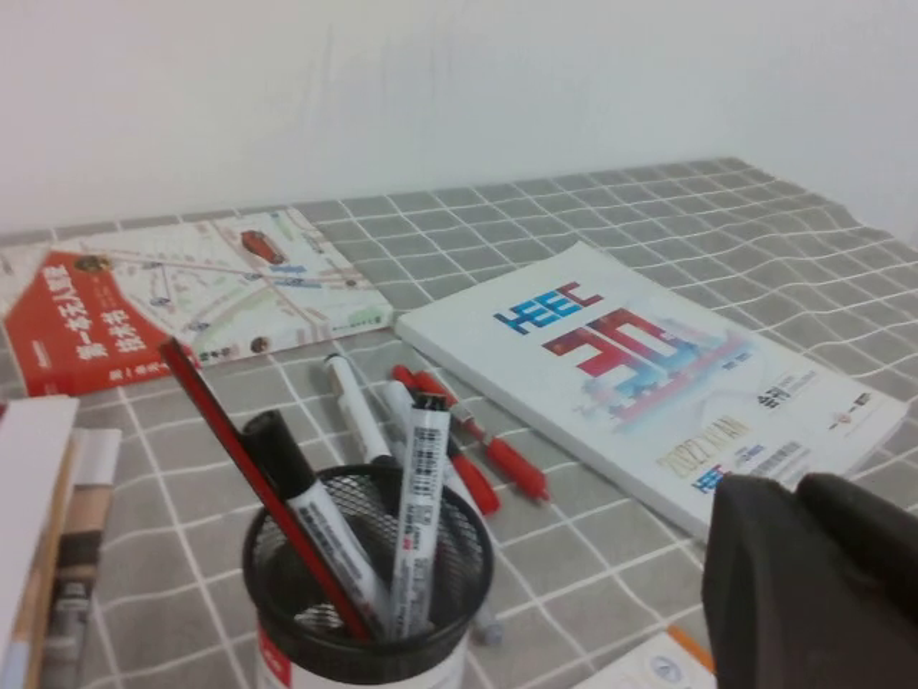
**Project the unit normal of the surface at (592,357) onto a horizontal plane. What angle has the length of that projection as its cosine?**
90 deg.

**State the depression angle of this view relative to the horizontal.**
32 deg.

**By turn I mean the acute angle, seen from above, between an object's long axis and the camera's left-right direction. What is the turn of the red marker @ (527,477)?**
54 deg.

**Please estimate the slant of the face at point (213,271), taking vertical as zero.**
89 deg.

